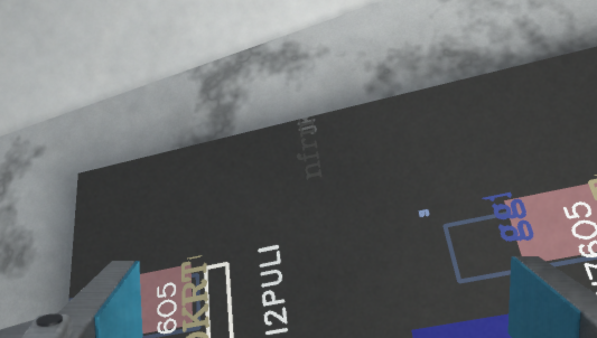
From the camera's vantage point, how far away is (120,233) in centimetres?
23.8

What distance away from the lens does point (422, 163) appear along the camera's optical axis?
21.8 centimetres

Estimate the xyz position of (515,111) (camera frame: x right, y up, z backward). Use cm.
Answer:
(7.8, 2.1, -21.7)

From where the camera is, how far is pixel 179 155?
0.810ft

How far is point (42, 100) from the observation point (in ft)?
0.997

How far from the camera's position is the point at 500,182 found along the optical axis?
0.208 metres

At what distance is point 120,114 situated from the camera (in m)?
0.284

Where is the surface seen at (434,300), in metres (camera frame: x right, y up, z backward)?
(0.043, -0.042, -0.196)

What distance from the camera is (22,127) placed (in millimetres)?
299

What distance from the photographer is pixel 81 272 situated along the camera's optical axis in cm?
23.5

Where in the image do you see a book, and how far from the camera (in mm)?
(425,235), 206 mm
